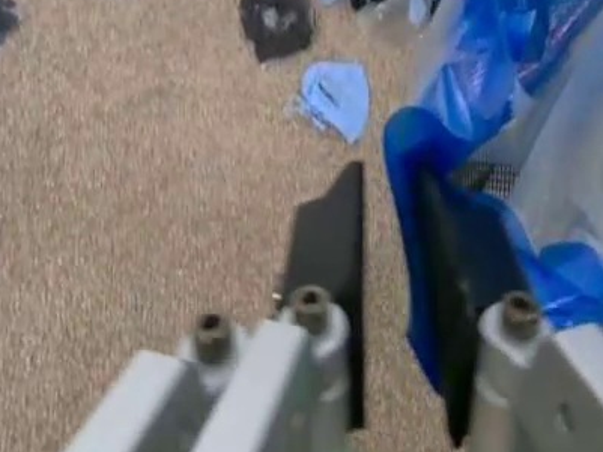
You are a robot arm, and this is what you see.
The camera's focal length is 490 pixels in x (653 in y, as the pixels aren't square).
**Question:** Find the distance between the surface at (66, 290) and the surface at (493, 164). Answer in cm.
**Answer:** About 27 centimetres.

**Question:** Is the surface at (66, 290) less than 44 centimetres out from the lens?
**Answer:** Yes.

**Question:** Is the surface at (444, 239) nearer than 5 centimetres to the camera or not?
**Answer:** No.

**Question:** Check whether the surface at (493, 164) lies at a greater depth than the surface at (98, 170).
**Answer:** No.

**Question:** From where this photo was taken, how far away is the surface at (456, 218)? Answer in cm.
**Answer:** About 11 centimetres.

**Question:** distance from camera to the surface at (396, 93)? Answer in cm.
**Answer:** About 39 centimetres.

